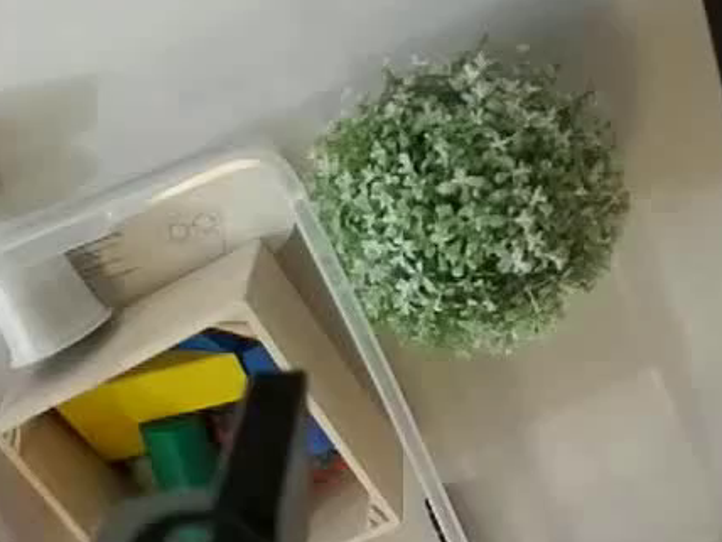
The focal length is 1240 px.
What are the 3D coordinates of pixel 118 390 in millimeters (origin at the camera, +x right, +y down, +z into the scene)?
(-110, 55, 567)

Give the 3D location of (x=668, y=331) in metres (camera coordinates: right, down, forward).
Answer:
(0.150, 0.030, 0.597)

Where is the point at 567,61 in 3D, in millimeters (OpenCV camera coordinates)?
(91, -92, 543)

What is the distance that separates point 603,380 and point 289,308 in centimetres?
16.7

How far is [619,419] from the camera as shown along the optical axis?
2.027 feet

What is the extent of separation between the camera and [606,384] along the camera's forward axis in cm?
61.0

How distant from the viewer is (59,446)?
0.576 metres

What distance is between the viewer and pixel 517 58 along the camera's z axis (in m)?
0.483

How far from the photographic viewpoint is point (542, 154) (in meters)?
0.446

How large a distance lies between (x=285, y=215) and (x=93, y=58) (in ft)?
0.354

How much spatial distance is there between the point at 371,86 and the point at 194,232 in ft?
0.342

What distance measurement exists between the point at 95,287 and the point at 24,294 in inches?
1.60

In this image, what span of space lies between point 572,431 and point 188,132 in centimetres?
24.1

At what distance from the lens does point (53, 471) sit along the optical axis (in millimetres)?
562

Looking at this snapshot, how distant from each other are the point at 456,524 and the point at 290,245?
0.179m

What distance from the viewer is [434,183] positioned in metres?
0.446

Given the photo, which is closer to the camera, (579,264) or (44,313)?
(579,264)

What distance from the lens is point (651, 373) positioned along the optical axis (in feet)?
1.992

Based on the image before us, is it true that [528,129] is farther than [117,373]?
No

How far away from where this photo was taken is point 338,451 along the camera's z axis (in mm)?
579
